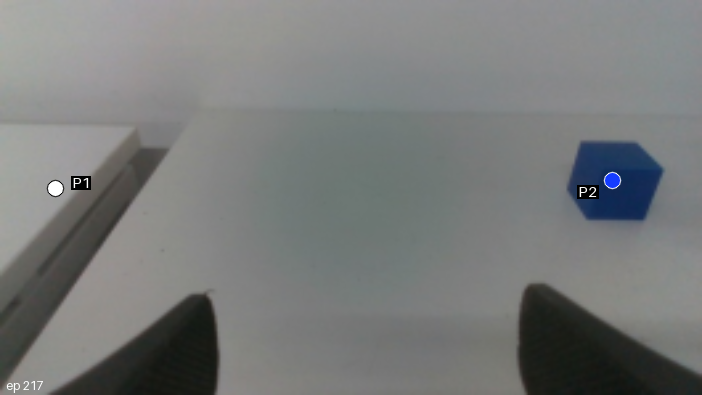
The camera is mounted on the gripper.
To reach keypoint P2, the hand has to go right.
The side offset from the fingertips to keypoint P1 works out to 0.273 meters left.
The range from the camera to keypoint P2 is 0.406 meters.
